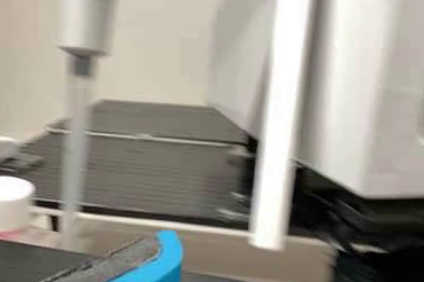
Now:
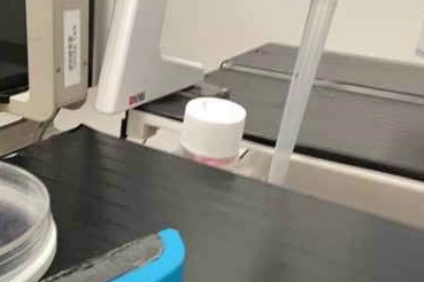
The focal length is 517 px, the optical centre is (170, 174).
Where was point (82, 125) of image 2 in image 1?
out of view
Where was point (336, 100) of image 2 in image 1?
[142, 154]
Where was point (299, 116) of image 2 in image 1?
[76, 184]
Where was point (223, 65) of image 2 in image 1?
[48, 129]
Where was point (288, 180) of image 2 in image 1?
[87, 239]
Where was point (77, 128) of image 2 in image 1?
out of view
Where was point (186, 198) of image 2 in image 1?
out of view
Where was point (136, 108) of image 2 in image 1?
out of view
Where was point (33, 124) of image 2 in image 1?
out of view
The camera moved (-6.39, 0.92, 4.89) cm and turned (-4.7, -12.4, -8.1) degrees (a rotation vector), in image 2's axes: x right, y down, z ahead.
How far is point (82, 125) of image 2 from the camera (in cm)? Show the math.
In image 1: out of view, so can't triangulate
Depth by eye ≈ 36.3 cm
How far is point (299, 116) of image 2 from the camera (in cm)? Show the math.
In image 1: (76, 184)
Lens distortion: small
Corrected for the turn = (76, 184) rotated by (4.7, 12.4, 8.1) degrees = (191, 136)
Disparity in x = 191 − 299 = -108 px
Pixels from centre = 191 − 170 = 21 px
Depth = (focal length × move right − pixels from centre × move ahead) / disparity = (517 × (-6.39) − 21 × 4.89) / (-108) = (-3303.63 − 102.69) / (-108) = -3406.32 / (-108) = 31.5 cm
